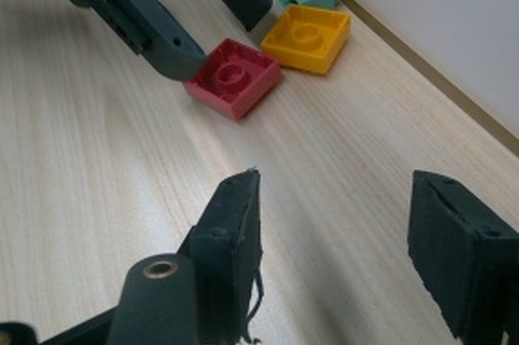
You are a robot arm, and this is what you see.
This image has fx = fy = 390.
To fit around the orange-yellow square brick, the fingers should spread 34 mm.
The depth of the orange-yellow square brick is 188 mm.
